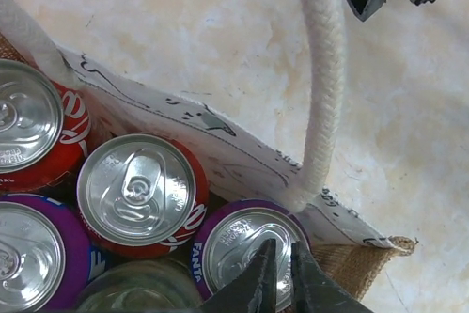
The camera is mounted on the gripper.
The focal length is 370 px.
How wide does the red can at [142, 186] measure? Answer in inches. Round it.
2 inches.
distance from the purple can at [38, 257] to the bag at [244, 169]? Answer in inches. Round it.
4 inches.
